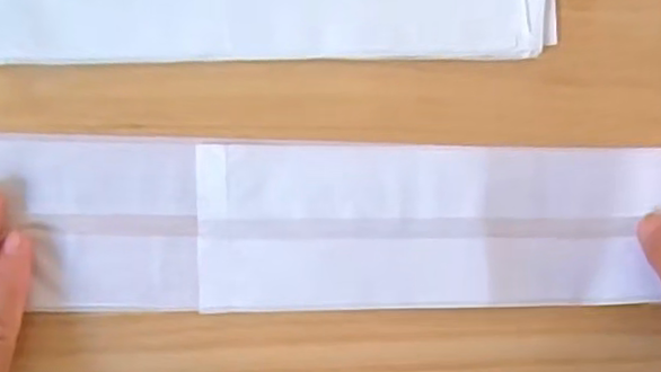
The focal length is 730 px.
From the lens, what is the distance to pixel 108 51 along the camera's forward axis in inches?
12.74

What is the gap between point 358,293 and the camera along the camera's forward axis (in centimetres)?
33.4

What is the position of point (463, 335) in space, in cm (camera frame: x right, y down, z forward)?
(6.2, 7.0, 34.3)

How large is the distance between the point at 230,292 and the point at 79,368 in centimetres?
7.1

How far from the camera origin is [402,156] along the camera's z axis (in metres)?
0.344

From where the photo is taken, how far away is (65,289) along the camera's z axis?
0.306m

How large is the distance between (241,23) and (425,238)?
5.10 inches

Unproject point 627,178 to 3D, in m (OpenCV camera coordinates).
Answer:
(0.144, -0.003, 0.364)

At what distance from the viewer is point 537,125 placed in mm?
360

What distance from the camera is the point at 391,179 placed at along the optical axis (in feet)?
1.124

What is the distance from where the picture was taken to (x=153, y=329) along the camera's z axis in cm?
31.7

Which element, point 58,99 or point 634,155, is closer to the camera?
point 58,99

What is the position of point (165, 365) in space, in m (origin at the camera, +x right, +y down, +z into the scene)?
(-0.073, 0.079, 0.317)

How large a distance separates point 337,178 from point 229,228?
0.054 metres

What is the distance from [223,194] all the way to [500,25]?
153 mm

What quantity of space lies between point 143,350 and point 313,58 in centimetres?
15.2

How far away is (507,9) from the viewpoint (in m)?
0.356

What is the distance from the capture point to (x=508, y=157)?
35.5 centimetres

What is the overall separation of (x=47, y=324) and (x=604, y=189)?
0.264m

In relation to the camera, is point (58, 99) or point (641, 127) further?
point (641, 127)

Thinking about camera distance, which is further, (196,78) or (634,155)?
(634,155)
